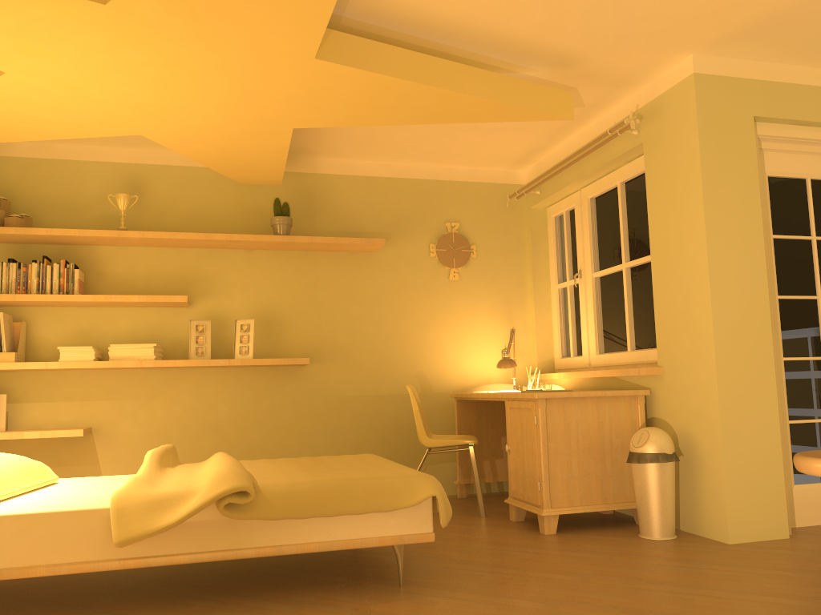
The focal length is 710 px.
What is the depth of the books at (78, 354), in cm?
436.3
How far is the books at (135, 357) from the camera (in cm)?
444.3
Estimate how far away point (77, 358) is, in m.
4.353
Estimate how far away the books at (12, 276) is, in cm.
431.4
